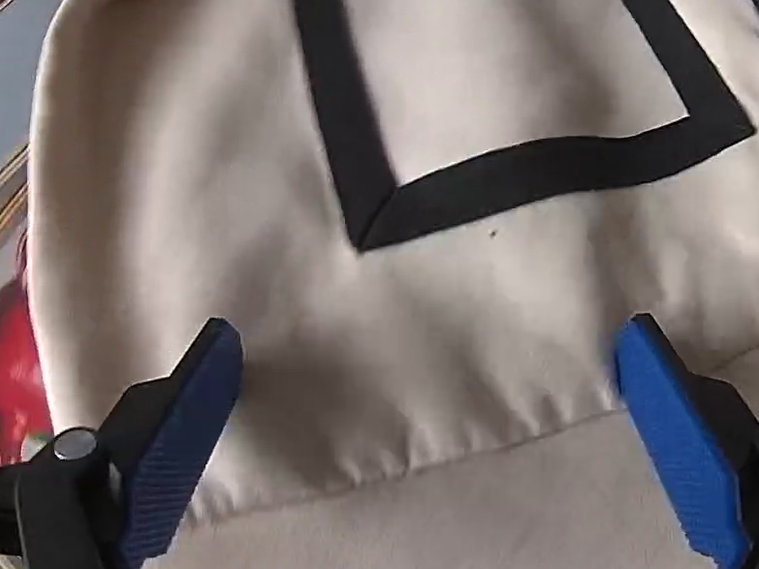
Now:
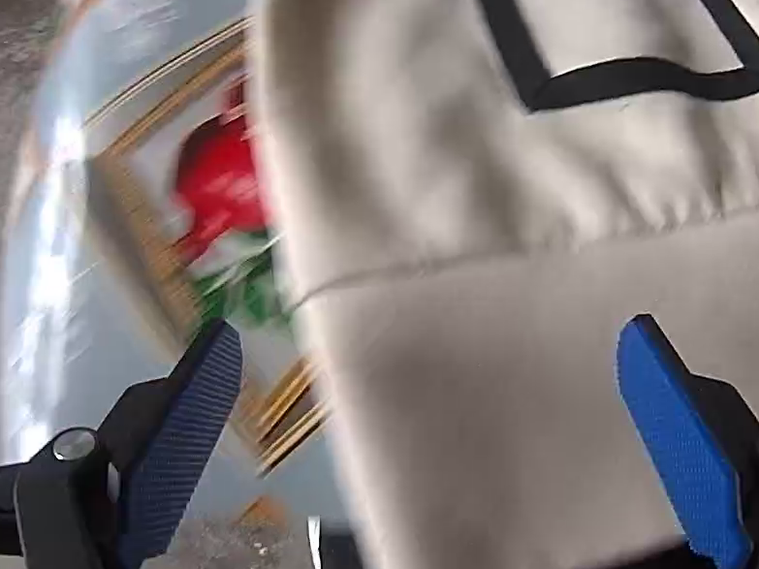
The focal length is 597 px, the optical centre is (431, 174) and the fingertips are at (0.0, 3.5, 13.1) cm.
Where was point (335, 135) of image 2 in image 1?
[113, 324]
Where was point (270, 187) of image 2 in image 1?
[49, 398]
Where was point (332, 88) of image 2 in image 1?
[114, 247]
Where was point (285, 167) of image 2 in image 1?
[52, 380]
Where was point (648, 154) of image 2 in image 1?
[523, 314]
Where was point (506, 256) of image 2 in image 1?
[308, 502]
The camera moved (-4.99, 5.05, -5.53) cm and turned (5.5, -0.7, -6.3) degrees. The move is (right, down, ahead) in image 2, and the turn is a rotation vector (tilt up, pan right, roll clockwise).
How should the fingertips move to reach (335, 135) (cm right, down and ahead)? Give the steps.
Same point in image 1: (113, 324)
Lens distortion: too large to triangulate
Estimated depth ~ 17.7 cm
Right of the camera = (x - centre x) * depth / focal length = (335 - 431) * 17.7 / 597 = -2.8 cm
Down from the camera = (y - centre y) * depth / focal length = (135 - 174) * 17.7 / 597 = -1.2 cm
Offset = (right, down, depth) - fingertips = (-2.8, -1.2, 17.7) - (0.0, 3.5, 13.1) = (-2.8, -4.7, 4.6) cm
Between the fingers? no
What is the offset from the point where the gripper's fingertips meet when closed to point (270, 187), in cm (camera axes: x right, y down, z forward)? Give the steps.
Same point in image 1: (49, 398)
Lens distortion: too large to triangulate
Estimated depth ~ 16.4 cm
Right of the camera = (x - centre x) * depth / focal length = (270 - 431) * 16.4 / 597 = -4.4 cm
Down from the camera = (y - centre y) * depth / focal length = (187 - 174) * 16.4 / 597 = 0.4 cm
Offset = (right, down, depth) - fingertips = (-4.4, 0.4, 16.4) - (0.0, 3.5, 13.1) = (-4.4, -3.1, 3.3) cm
Between the fingers? no
